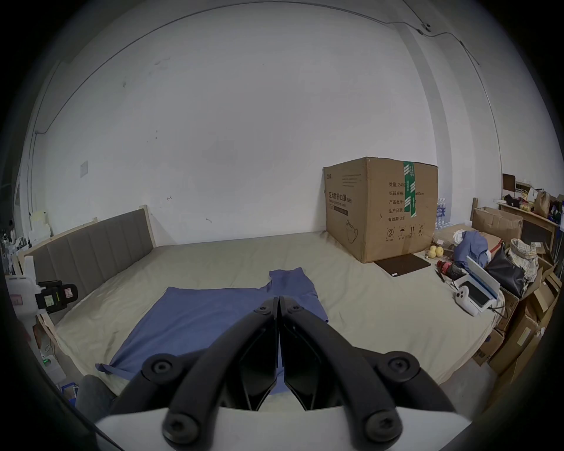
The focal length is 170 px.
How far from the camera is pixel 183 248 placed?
112.7cm

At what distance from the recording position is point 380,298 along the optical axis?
0.484 meters

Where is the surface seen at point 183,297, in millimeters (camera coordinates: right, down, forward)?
(-396, 287, 558)

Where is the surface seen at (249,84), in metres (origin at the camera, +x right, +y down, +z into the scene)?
(-0.258, -1.102, 0.982)

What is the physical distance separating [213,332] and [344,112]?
1.560m

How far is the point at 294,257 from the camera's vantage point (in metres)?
0.885

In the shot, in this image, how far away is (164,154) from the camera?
1.071m

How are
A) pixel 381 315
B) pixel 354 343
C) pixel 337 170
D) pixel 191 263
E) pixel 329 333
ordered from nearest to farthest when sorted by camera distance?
1. pixel 329 333
2. pixel 354 343
3. pixel 381 315
4. pixel 191 263
5. pixel 337 170

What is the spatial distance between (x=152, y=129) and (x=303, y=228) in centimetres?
157.6

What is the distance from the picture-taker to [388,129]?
3.701ft

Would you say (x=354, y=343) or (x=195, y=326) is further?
(x=195, y=326)

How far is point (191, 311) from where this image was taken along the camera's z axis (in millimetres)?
479

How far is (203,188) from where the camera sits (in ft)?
3.861

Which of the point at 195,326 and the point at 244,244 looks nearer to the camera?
the point at 195,326

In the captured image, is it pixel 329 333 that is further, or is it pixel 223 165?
pixel 223 165

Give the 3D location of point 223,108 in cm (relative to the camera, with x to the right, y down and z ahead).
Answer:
(-45.1, -90.2, 102.4)

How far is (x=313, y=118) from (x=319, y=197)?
62.4cm

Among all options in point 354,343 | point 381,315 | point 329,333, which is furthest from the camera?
point 381,315

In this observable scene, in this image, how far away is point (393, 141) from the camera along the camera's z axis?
1.161 m

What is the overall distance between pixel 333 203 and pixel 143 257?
149.3 centimetres

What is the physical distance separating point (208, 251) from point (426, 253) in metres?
1.367

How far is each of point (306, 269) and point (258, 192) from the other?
2.325 ft

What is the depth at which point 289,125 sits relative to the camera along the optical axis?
1099 mm
